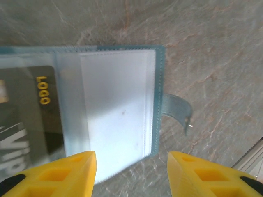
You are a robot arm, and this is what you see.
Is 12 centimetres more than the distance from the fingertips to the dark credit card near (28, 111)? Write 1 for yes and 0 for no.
1
